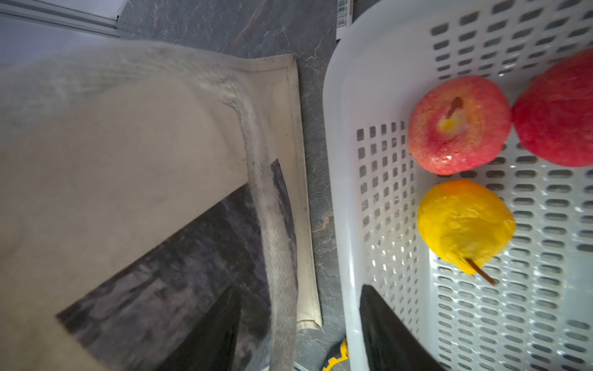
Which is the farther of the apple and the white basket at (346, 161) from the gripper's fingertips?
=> the apple
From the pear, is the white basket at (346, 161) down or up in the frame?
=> up
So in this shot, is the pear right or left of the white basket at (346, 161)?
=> right
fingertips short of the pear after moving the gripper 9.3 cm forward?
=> no
